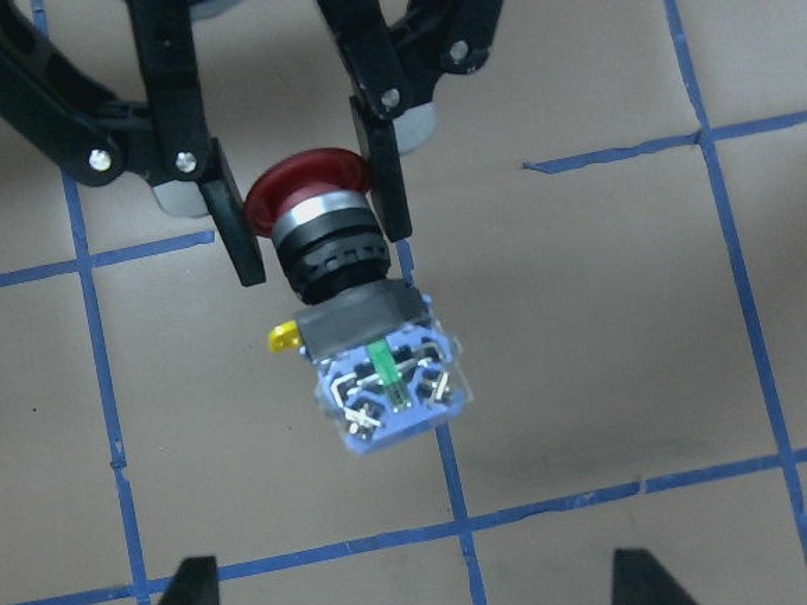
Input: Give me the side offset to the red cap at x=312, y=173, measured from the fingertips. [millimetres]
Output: left: 27
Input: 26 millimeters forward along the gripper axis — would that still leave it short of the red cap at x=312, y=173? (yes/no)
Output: yes
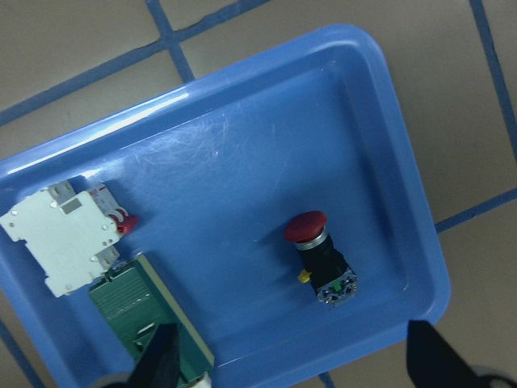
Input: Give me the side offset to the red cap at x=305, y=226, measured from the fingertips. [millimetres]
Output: right: 22
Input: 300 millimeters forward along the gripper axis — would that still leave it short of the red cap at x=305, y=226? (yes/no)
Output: no
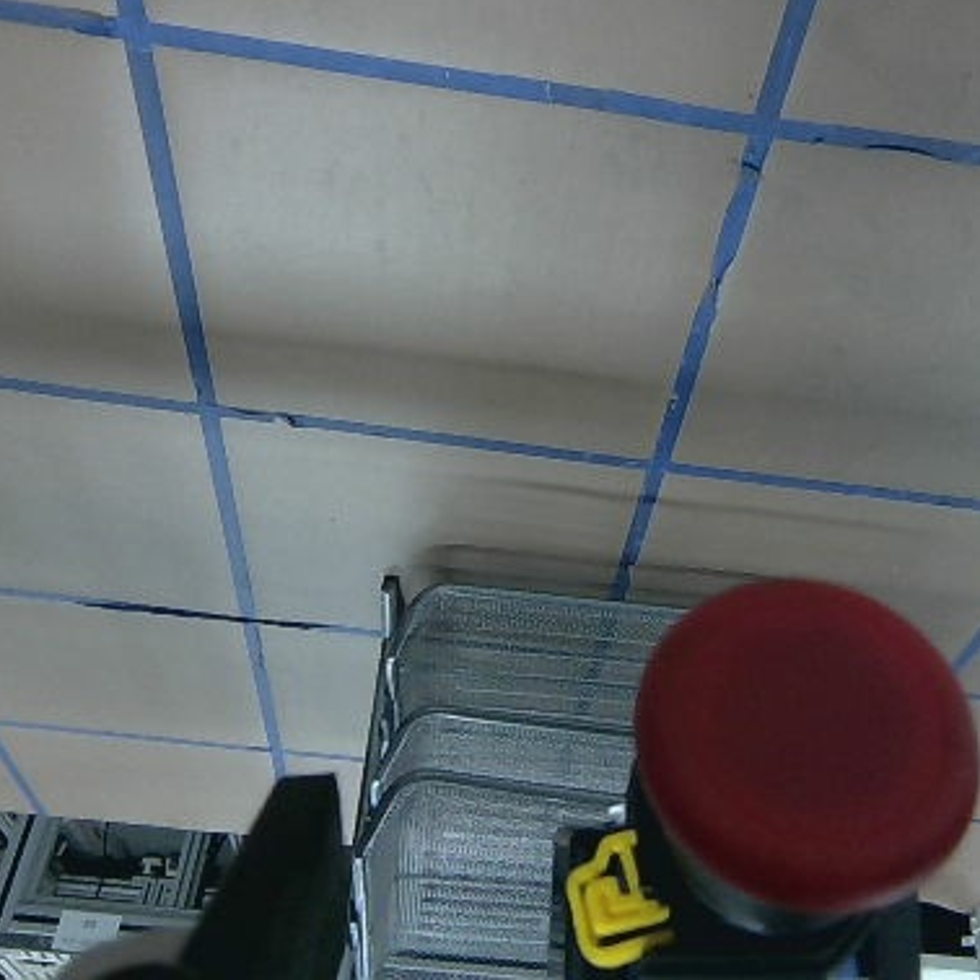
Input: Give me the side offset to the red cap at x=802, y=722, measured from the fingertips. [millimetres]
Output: right: 11
